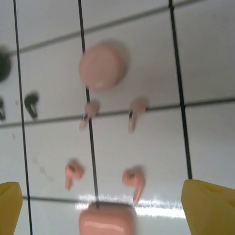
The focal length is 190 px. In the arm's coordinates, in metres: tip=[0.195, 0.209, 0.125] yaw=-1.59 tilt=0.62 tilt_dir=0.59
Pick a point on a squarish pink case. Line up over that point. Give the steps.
Squarish pink case: at (106, 221)
Where the gripper would land: (143, 155)
Error right in the image ≈ -0.039 m
Error up in the image ≈ -0.069 m
Image right, in the arm's axes = (cos(yaw), sin(yaw)) = (cos(-1.59), sin(-1.59)) = (-0.019, -1.000)
Image up, in the arm's axes = (-sin(yaw), cos(yaw)) = (1.000, -0.019)
Move = error right × image right + error up × image up = -0.039 × (-0.019, -1.000) + (-0.069) × (1.000, -0.019) = (-0.068, 0.040) m
Goal = tip + move = (0.195, 0.209) + (-0.068, 0.040) = (0.127, 0.249) m
Distance to move = √((-0.068)² + 0.040²) = 0.079 m
Lined up before moving (within 0.02 m)? 0.079 ≥ 0.02, so no
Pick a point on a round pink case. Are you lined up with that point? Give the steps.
Round pink case: at (102, 66)
Where the gripper would land: (143, 155)
Error right in the image ≈ -0.036 m
Error up in the image ≈ 0.093 m
Image right, in the arm's axes = (cos(yaw), sin(yaw)) = (cos(-1.59), sin(-1.59)) = (-0.019, -1.000)
Image up, in the arm's axes = (-sin(yaw), cos(yaw)) = (1.000, -0.019)
Move = error right × image right + error up × image up = -0.036 × (-0.019, -1.000) + 0.093 × (1.000, -0.019) = (0.094, 0.034) m
Goal = tip + move = (0.195, 0.209) + (0.094, 0.034) = (0.289, 0.243) m
Distance to move = √(0.094² + 0.034²) = 0.100 m
Lined up (within 0.02 m)? 0.100 ≥ 0.02, so no
